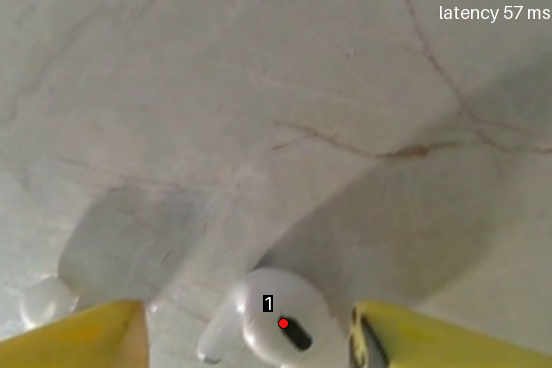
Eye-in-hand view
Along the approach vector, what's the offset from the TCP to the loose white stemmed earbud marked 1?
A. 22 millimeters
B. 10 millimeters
B
